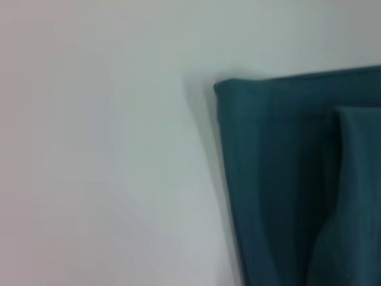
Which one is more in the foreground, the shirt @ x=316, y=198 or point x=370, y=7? In the depth comparison of the shirt @ x=316, y=198 and point x=370, y=7, the closer one is the shirt @ x=316, y=198.
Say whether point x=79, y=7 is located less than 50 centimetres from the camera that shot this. yes
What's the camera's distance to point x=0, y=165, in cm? Point x=0, y=165 has a depth from the camera of 19.5 centimetres.
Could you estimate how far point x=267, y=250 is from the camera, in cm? Point x=267, y=250 sits 20.8 centimetres from the camera.
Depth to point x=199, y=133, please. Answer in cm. Point x=199, y=133 sits 21.6 centimetres from the camera.
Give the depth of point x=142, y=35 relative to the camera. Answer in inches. From where the picture was taken, point x=142, y=35 is about 8.7 inches away.
